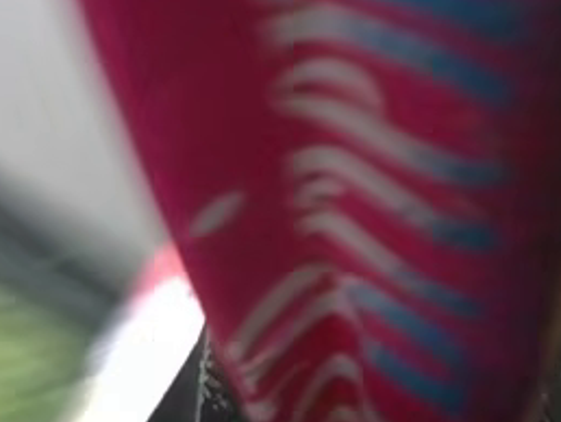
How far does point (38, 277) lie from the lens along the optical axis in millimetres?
844

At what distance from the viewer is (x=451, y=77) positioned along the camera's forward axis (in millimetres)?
58

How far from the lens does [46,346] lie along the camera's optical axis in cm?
83.4

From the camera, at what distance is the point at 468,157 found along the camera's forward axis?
6.0 centimetres

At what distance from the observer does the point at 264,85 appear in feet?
0.190

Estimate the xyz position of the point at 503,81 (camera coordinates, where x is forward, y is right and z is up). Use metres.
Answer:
(0.058, 0.015, 0.009)

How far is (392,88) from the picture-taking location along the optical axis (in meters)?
0.058

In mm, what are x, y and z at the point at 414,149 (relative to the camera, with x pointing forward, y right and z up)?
(59, 9, 4)

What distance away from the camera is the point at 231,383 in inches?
2.54

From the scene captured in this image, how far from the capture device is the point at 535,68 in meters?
0.058

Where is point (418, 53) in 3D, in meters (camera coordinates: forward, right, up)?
(0.057, 0.009, 0.010)

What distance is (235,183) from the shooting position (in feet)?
0.198
